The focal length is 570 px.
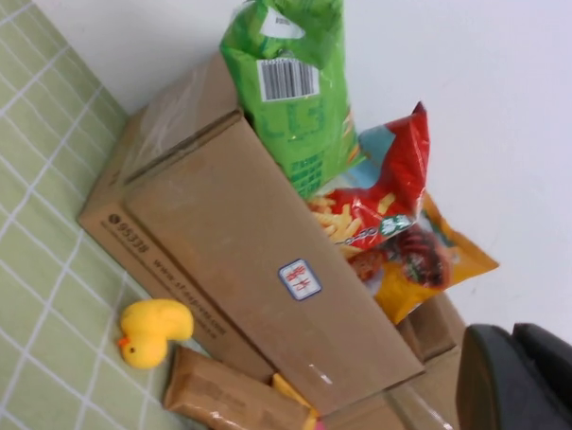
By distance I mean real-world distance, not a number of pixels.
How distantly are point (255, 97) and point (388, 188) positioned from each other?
0.186 metres

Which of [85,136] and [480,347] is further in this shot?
[85,136]

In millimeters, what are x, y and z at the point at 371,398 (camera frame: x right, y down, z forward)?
(84, 180, 563)

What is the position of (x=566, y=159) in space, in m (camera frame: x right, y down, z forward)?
(0.307, -0.060, 0.631)

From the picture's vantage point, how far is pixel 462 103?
60.2 cm

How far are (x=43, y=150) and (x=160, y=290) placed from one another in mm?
138

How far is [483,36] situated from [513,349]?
53.2 cm

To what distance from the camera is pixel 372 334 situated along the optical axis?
0.490m

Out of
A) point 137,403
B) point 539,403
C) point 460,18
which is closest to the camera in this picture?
point 539,403

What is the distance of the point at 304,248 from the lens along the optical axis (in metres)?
0.436

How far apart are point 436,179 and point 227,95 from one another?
1.025ft

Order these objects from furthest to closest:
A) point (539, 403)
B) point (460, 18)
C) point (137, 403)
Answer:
point (460, 18) > point (137, 403) > point (539, 403)

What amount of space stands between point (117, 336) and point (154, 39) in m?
0.298

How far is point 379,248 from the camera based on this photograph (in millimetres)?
545

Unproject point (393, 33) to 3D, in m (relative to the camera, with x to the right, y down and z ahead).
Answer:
(0.106, -0.179, 0.570)

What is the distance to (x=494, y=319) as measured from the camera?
741mm

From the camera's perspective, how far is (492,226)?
2.215ft

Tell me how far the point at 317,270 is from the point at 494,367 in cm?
35.8

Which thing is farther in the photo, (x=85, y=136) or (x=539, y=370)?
(x=85, y=136)

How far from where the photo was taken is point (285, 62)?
368 millimetres

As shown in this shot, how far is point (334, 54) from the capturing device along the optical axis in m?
0.376

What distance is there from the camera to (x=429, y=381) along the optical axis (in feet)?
1.818

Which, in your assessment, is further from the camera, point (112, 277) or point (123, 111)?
point (123, 111)
